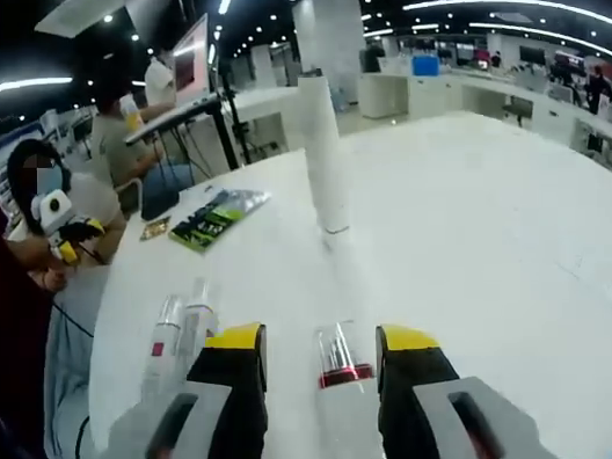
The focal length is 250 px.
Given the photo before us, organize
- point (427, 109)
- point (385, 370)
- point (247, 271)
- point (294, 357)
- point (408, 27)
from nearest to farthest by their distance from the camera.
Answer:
1. point (385, 370)
2. point (294, 357)
3. point (247, 271)
4. point (427, 109)
5. point (408, 27)

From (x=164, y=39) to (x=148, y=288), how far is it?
5.28 m

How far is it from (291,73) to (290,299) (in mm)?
5260

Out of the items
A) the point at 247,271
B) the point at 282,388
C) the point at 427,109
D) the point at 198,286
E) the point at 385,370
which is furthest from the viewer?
the point at 427,109

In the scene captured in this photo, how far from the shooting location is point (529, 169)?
0.33 meters

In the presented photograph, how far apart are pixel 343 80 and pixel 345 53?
54.7cm

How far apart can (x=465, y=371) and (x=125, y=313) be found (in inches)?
14.83

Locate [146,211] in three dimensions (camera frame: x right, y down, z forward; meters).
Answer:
(-0.337, -0.034, 0.439)

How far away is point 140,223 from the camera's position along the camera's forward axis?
17.26 inches

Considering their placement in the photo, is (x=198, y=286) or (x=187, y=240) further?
(x=187, y=240)

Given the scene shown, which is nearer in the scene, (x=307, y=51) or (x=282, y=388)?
(x=282, y=388)

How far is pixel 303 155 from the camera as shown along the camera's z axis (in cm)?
53.8

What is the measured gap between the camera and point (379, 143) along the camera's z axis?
530 mm

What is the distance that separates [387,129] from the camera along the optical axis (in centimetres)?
60.9

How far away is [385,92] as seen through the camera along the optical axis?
2.98 metres

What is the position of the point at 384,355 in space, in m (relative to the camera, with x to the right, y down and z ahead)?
(0.029, 0.049, 0.083)

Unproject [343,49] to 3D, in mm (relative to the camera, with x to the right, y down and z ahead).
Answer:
(635, -3277, 3553)

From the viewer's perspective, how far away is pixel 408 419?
50 mm

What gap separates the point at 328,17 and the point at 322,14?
128 millimetres

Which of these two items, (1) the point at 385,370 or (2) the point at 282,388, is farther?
(2) the point at 282,388

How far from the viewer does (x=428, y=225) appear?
0.28 m

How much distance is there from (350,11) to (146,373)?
522.9cm

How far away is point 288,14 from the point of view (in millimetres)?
3656
